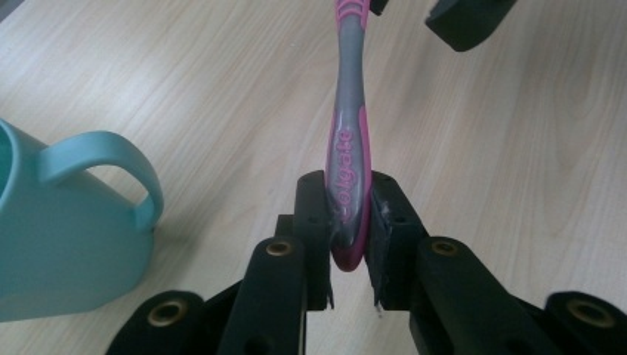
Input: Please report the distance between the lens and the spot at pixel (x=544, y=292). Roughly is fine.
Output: The spot at pixel (x=544, y=292) appears at a camera distance of 169 millimeters.
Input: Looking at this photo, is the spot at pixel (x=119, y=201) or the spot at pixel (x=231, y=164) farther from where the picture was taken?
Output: In this photo, of the spot at pixel (x=119, y=201) and the spot at pixel (x=231, y=164), the more distant one is the spot at pixel (x=231, y=164).
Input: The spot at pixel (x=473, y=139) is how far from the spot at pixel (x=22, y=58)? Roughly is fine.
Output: The spot at pixel (x=22, y=58) and the spot at pixel (x=473, y=139) sit about 409 millimeters from each other.
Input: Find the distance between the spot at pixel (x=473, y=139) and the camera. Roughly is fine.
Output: The depth of the spot at pixel (x=473, y=139) is 210 millimeters.
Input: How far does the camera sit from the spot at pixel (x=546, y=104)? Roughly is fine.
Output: Looking through the camera, the spot at pixel (x=546, y=104) is about 212 millimeters away.
